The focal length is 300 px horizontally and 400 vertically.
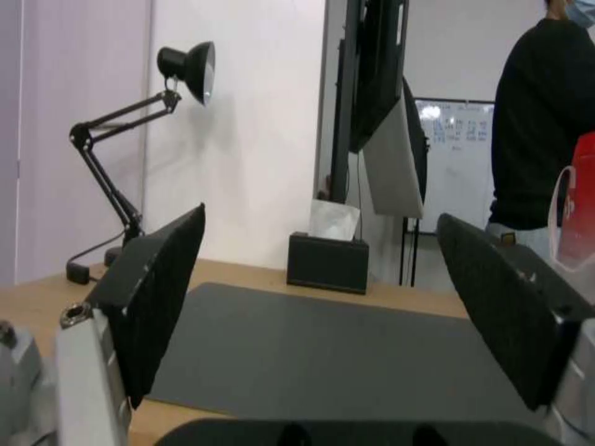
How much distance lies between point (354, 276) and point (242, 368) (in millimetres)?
421

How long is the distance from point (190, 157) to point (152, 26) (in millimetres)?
321

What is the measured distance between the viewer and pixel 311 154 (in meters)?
0.883

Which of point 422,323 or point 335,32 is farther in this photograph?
point 335,32

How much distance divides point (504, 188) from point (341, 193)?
2.233 feet

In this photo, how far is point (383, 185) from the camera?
200.7cm

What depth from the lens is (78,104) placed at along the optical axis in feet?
2.982

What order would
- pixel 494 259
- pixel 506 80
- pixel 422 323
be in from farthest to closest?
pixel 506 80, pixel 422 323, pixel 494 259

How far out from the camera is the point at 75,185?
3.017 ft

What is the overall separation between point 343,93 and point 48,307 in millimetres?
867

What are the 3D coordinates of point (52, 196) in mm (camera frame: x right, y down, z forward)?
(-759, -71, 927)

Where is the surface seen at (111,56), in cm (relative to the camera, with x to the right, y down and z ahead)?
(-55.3, -38.3, 89.4)

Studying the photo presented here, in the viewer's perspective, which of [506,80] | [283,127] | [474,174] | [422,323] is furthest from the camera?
[474,174]

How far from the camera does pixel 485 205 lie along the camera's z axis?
8.764 ft

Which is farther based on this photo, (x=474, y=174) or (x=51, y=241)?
(x=474, y=174)

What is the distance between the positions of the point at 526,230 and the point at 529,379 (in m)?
1.285

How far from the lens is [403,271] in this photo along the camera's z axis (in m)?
2.789

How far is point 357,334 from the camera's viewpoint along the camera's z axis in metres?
0.497

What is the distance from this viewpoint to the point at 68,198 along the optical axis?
3.031 feet

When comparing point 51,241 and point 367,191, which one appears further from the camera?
point 367,191

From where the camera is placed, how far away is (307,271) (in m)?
0.740

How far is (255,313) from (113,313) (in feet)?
1.545

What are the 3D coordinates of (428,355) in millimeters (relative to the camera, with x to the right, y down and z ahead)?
(193, 142, 438)
